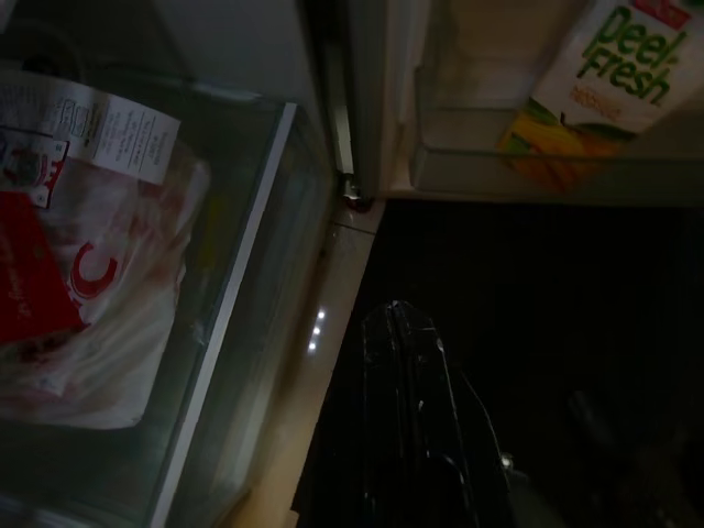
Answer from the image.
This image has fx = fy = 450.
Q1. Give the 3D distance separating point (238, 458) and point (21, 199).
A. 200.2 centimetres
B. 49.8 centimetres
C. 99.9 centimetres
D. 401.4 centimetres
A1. B. 49.8 centimetres

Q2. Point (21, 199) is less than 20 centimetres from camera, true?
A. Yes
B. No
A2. B. No

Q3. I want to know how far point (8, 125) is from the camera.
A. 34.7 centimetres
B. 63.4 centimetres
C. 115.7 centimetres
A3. A. 34.7 centimetres

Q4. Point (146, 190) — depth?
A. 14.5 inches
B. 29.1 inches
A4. A. 14.5 inches

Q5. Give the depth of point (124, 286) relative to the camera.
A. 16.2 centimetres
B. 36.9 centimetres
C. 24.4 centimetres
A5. B. 36.9 centimetres

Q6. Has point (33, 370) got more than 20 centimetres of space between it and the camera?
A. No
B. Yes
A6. B. Yes

